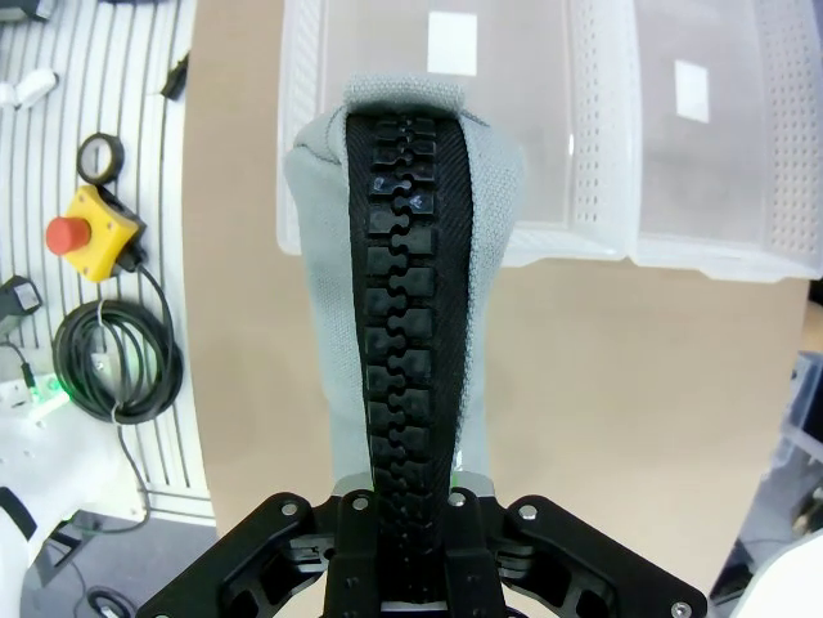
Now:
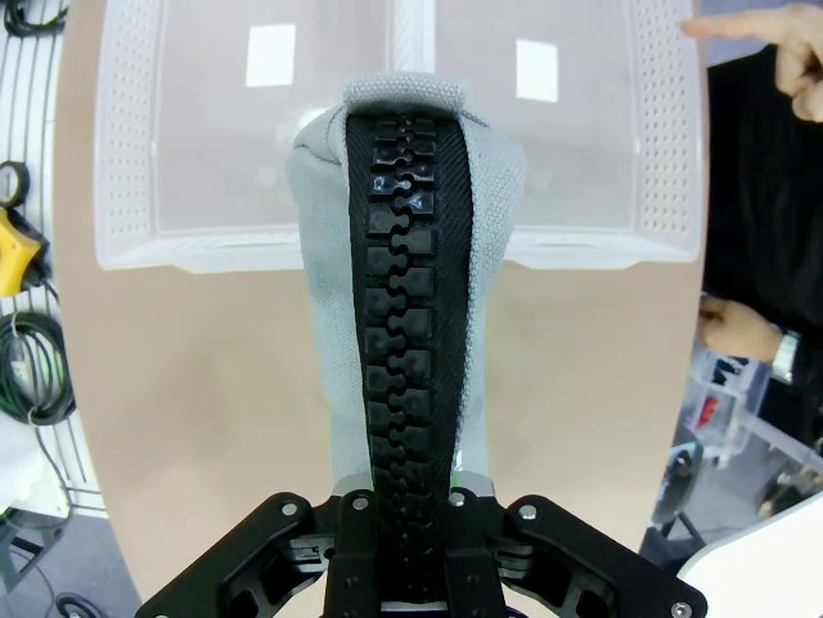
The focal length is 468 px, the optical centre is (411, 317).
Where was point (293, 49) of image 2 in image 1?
[475, 41]
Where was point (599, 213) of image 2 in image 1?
[737, 228]
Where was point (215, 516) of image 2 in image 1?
hidden
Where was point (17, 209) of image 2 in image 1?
[107, 186]
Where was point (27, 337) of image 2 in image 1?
[115, 327]
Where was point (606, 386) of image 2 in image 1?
[729, 391]
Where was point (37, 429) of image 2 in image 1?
[120, 428]
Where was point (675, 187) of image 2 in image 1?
[805, 209]
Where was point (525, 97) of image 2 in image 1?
[682, 115]
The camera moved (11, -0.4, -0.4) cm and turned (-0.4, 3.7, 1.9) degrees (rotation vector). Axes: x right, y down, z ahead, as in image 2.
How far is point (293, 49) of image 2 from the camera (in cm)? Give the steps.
In image 1: (475, 41)
Lens distortion: too large to triangulate
Depth ≈ 30.6 cm
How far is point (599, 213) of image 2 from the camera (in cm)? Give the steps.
In image 1: (737, 228)
Lens distortion: too large to triangulate
Depth ≈ 36.4 cm
